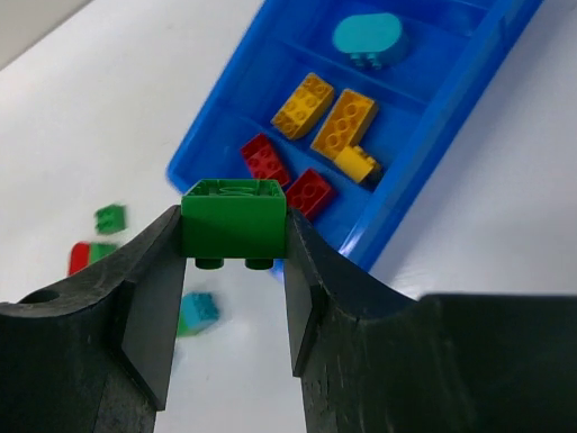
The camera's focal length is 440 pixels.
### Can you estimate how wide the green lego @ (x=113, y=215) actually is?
It measures about 3.6 cm.

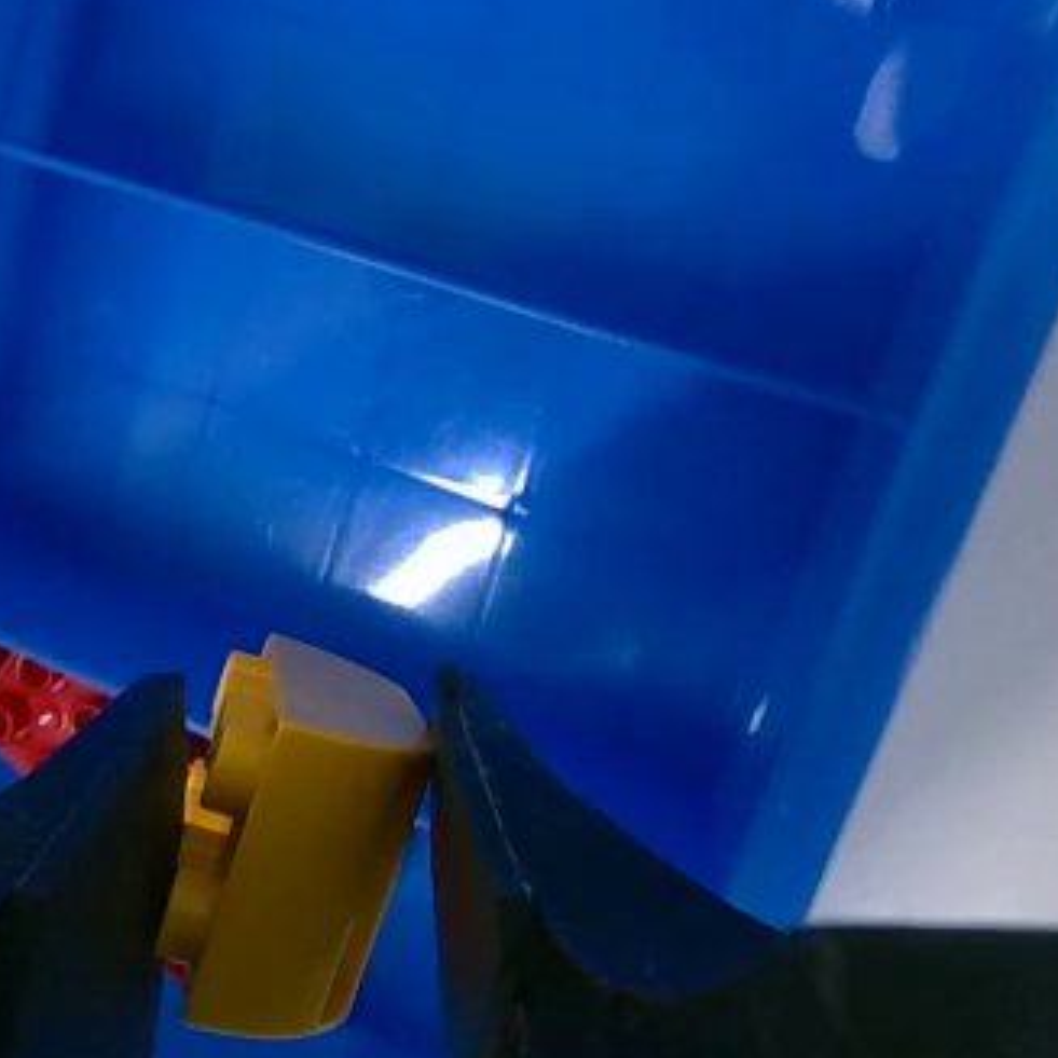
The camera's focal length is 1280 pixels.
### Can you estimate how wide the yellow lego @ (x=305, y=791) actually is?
It measures about 2.2 cm.

